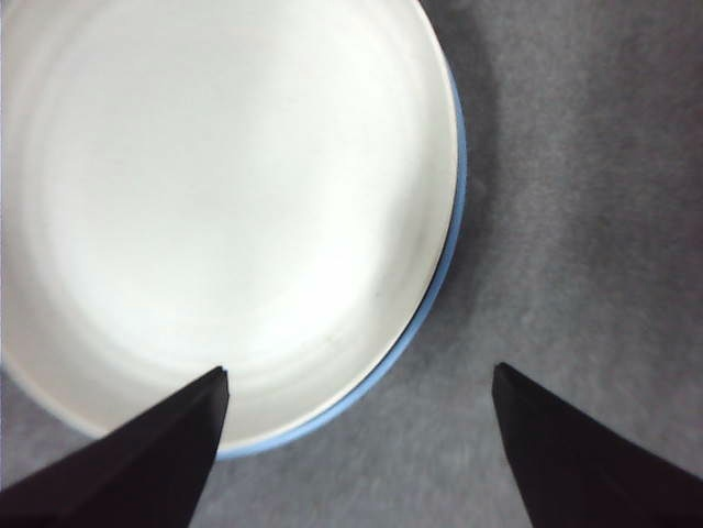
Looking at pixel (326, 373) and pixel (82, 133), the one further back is pixel (82, 133).
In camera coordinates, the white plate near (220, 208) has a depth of 21 cm.
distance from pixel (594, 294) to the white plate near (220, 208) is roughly 15 cm
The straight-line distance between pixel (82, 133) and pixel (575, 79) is 21 cm.
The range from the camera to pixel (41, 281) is 21 cm.
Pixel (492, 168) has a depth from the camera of 19 cm.
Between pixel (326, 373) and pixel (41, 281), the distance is 13 cm.
